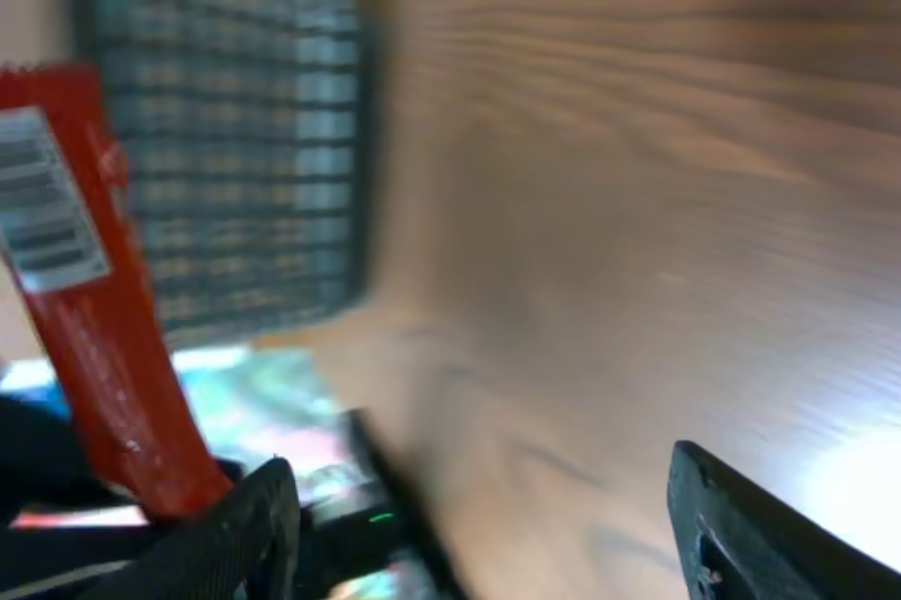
1. How far is the package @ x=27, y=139 displaced vertically from the end effector's aim, in the end effector frame?
Jog 2.2 inches up.
2. What lateral correction lines the TCP up with the package?
3.6 inches left, more or less.
3. how far do I still have to push forward to be even with the package
1.6 inches or so.
